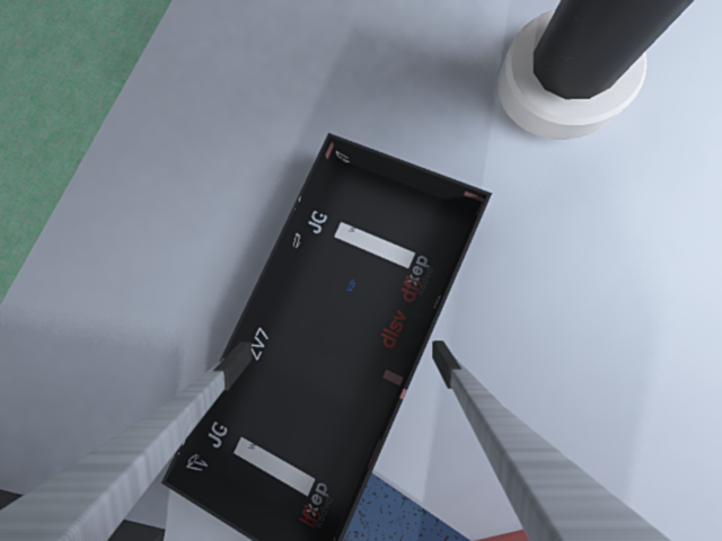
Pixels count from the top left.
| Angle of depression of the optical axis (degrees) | 80 |
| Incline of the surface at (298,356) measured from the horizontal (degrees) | 0 |
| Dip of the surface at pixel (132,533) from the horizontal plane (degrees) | 90 |
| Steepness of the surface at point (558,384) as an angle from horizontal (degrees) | 0 |
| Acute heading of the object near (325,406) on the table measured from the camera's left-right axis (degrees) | 65 |
